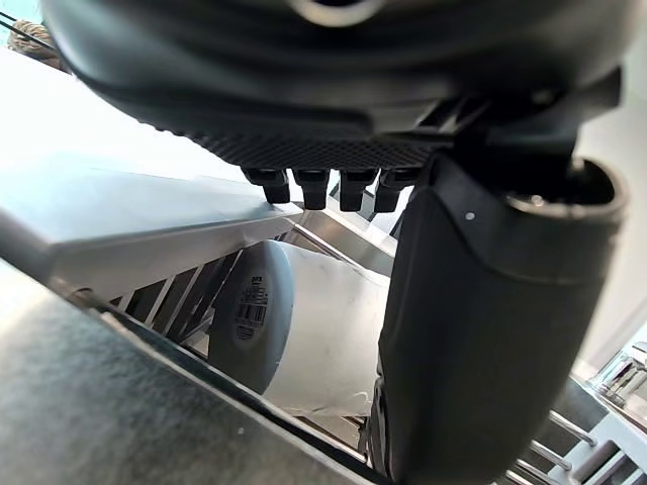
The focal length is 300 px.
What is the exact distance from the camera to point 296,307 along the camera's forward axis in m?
0.119

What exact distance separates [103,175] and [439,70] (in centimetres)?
9.0

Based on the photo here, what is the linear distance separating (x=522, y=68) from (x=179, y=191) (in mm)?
101

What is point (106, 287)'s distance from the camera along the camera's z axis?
0.214 feet

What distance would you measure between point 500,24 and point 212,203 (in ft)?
0.323

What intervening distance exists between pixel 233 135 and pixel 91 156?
0.213 feet

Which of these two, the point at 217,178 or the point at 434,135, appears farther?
the point at 217,178

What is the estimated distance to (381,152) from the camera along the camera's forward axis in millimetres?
64

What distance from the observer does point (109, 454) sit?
0.031 metres

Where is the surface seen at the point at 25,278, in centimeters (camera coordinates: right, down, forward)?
(-4.4, 0.3, 4.1)

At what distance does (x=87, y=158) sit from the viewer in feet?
0.294

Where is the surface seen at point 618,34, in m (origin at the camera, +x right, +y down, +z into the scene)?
(0.037, -0.030, 0.039)

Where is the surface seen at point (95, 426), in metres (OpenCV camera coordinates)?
(-0.026, 0.018, 0.032)

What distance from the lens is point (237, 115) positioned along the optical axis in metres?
0.049

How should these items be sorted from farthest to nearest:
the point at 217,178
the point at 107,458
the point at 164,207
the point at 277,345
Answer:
the point at 217,178, the point at 277,345, the point at 164,207, the point at 107,458

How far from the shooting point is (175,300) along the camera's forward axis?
0.376 ft

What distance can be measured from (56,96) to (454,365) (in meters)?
0.210

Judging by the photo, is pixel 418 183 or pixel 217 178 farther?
pixel 217 178

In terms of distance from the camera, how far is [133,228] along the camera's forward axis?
0.217ft

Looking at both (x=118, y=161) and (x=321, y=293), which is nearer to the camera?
(x=118, y=161)

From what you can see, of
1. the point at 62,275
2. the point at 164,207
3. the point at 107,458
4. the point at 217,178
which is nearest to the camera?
the point at 107,458

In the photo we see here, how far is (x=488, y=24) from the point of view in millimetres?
37
